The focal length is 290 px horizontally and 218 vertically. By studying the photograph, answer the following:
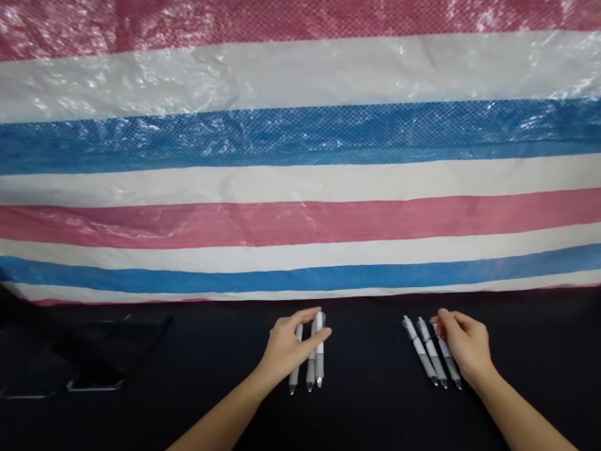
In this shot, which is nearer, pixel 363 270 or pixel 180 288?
pixel 363 270

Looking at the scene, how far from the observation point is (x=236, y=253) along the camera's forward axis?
0.394 m

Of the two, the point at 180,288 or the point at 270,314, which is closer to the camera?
the point at 180,288

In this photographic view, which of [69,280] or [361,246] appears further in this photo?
[69,280]

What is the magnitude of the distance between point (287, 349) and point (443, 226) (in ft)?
0.966

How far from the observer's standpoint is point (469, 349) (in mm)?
324

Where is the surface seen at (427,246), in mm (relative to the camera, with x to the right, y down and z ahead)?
(174, 37, 382)

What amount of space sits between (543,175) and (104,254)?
566 mm

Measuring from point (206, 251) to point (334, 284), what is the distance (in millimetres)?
197

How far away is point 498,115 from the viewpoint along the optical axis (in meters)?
0.273

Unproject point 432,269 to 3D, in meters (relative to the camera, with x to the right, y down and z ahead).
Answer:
(0.195, 0.085, 0.406)

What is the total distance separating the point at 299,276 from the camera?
42.5cm

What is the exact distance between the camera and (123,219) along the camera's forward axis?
15.23 inches

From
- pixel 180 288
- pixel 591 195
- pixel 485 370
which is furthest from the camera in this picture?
pixel 180 288

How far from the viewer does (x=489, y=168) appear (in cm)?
31.3

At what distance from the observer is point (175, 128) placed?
12.19 inches

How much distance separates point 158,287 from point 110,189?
203 millimetres

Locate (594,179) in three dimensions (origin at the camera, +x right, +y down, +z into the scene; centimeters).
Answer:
(34.7, -7.3, 32.3)

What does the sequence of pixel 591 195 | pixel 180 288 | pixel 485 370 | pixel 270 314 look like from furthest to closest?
pixel 270 314 → pixel 180 288 → pixel 591 195 → pixel 485 370

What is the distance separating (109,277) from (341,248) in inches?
14.33

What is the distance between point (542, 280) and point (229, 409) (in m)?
0.550

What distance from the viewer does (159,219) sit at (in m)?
0.385

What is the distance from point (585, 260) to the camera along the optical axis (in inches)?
17.21
